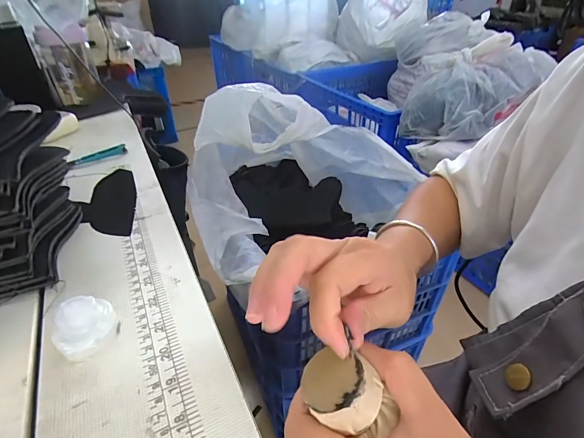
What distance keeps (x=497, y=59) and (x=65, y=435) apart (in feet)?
4.075

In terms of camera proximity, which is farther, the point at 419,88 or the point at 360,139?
the point at 419,88

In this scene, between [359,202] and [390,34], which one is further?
[390,34]

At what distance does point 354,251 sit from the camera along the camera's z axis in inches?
7.66

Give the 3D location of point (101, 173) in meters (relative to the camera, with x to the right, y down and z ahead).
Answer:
(-0.247, -0.059, 0.434)

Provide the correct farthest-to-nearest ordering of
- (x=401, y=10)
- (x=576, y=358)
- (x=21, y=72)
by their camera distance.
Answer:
(x=401, y=10)
(x=21, y=72)
(x=576, y=358)

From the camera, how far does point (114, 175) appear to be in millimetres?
435

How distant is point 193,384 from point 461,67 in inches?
46.51

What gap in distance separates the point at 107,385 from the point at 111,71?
1.294m

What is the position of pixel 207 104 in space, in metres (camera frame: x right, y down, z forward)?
(-0.161, -0.218, 0.636)

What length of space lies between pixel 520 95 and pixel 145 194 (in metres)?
1.083

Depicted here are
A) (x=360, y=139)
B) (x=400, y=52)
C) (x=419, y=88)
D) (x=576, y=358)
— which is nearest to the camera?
(x=576, y=358)

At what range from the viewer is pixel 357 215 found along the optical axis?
84.5 cm

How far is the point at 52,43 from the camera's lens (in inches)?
22.96

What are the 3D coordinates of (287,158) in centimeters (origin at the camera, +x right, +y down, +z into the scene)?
(-1.3, -18.1, 100.8)

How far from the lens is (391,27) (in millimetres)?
1963

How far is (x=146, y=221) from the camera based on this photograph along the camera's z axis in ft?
1.164

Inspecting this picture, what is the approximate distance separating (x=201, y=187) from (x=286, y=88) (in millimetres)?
1511

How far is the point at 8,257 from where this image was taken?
0.244m

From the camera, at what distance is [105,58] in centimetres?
118.1

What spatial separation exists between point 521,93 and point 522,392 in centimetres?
106.3

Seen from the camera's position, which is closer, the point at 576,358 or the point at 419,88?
the point at 576,358

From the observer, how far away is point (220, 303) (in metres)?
1.025
